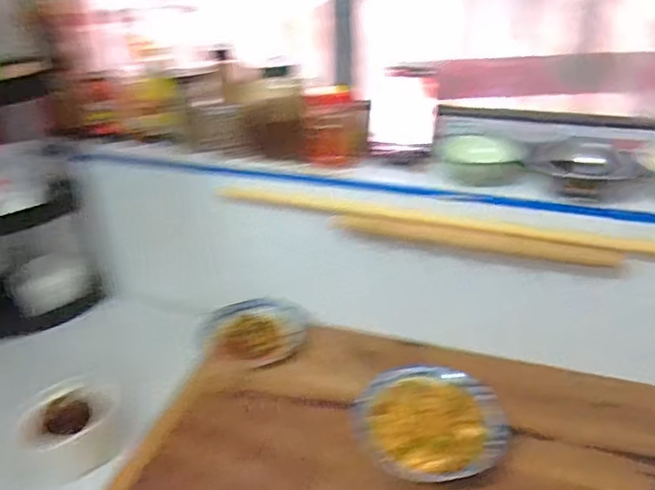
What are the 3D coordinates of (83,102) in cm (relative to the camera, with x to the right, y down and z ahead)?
(-45.8, -26.8, 102.5)

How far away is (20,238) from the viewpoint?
1142 mm

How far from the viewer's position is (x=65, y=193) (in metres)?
1.07

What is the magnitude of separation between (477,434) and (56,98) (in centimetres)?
91.8

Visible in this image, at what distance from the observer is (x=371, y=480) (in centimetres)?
72.5

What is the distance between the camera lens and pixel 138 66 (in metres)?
1.03

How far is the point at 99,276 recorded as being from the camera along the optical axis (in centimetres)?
112.7

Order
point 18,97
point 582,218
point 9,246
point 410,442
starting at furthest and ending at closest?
point 9,246
point 18,97
point 582,218
point 410,442

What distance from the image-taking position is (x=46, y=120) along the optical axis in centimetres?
101.0

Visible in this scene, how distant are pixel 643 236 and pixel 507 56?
1.620 feet

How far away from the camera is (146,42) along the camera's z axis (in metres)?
1.04

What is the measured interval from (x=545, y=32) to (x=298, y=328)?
750 mm

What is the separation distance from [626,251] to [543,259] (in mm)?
131

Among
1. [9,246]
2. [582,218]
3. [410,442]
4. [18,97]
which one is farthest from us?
[9,246]

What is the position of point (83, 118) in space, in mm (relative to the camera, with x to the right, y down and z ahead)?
(-462, -240, 1035)

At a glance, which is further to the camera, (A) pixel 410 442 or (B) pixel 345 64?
(B) pixel 345 64

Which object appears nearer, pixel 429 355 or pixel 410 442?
pixel 410 442

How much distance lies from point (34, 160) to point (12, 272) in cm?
27.1

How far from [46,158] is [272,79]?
0.47m

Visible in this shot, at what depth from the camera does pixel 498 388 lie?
3.312ft

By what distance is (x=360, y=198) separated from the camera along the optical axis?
0.98 m

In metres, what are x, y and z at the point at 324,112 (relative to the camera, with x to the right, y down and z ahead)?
(-0.006, -0.227, 0.936)

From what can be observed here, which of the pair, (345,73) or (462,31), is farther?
(462,31)
